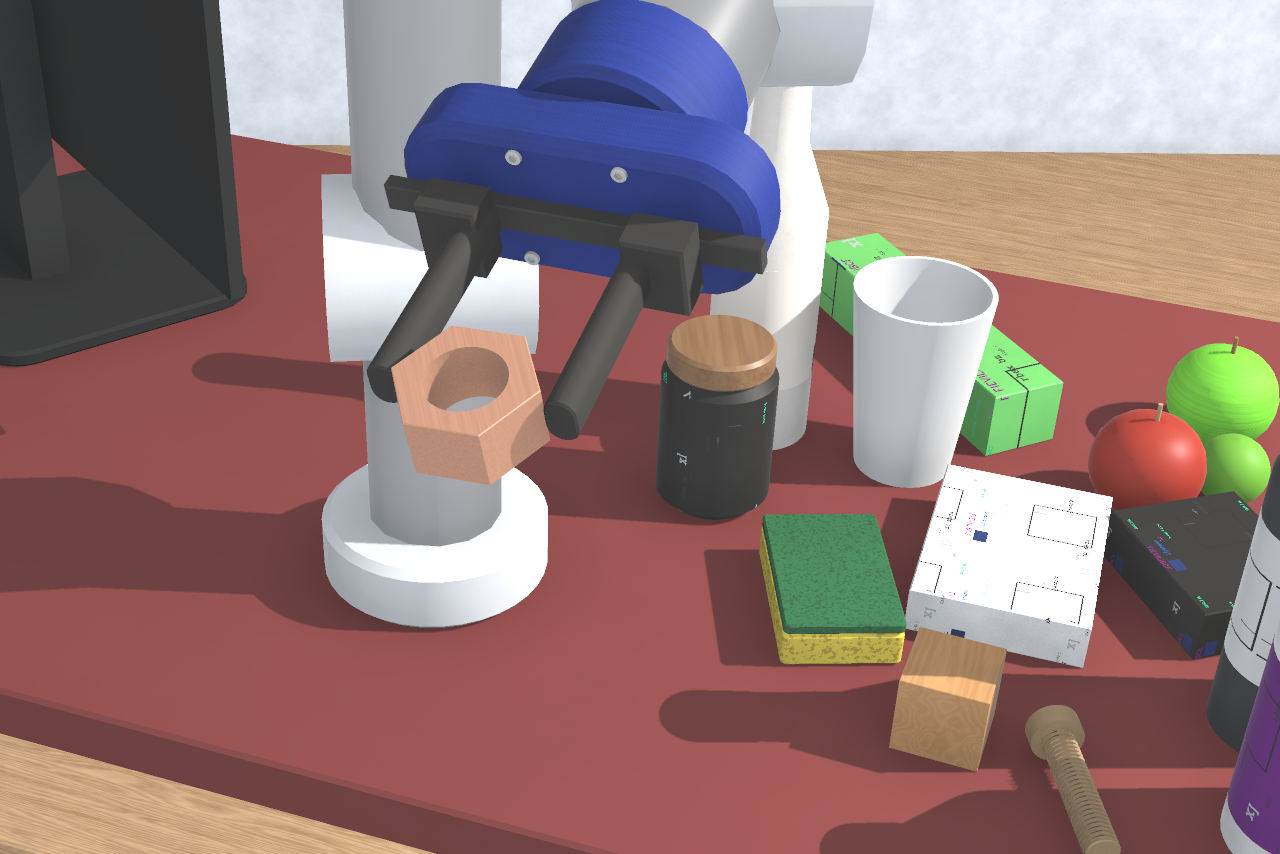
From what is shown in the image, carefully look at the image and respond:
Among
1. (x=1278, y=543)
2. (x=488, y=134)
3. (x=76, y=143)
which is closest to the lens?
(x=488, y=134)

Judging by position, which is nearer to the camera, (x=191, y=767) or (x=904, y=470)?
(x=191, y=767)

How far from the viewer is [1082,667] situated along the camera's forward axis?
34.62 inches

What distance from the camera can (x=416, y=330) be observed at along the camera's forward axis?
20.48 inches

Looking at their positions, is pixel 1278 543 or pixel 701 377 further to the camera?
pixel 701 377

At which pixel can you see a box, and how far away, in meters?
(1011, 565), 0.905 meters

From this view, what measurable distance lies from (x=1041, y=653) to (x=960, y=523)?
0.279ft

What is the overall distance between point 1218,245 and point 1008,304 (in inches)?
82.37

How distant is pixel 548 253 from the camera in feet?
1.88

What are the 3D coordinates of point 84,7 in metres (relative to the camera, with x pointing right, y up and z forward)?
(-0.303, 0.229, 0.992)

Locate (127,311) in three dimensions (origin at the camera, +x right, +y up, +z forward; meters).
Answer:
(-0.314, 0.071, 1.112)

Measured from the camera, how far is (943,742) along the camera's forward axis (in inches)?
32.09

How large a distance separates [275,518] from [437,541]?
0.12 meters

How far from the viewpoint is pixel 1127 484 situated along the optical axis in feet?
3.14

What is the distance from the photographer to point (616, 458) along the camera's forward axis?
101.6 centimetres

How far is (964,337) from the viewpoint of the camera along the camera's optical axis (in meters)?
0.94

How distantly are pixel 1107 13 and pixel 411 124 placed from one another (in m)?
2.76

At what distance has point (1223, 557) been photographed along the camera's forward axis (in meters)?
0.91
